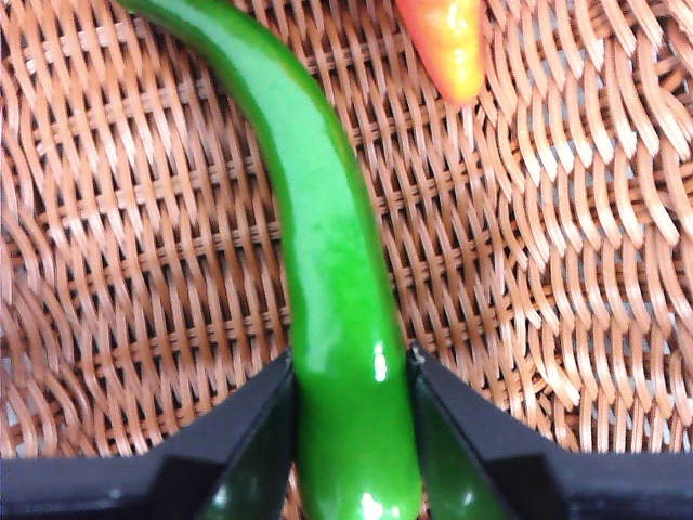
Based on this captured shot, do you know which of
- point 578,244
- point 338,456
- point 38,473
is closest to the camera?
point 38,473

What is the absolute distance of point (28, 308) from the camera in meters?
0.14

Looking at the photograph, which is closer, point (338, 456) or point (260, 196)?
point (338, 456)

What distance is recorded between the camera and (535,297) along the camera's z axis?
0.14 metres

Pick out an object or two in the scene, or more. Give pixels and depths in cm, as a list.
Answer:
- wicker basket (131,272): 14.3 cm
- pepper (326,272): 11.2 cm

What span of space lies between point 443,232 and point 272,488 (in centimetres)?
8.4

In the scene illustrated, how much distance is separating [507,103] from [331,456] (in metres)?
0.11

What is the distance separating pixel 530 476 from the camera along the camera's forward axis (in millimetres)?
63

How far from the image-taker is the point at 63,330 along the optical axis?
0.14 metres

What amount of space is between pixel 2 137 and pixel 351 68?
3.96 inches

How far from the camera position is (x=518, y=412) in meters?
0.15

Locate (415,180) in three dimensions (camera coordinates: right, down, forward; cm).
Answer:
(1.8, -2.5, 15.0)

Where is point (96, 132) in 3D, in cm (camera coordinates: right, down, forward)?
(-7.6, -3.8, 14.5)

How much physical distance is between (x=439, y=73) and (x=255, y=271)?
3.05 inches

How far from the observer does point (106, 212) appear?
14.3 cm

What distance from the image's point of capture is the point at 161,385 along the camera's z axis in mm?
143

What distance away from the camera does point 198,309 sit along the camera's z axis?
0.14 meters

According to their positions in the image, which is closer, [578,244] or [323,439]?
[323,439]
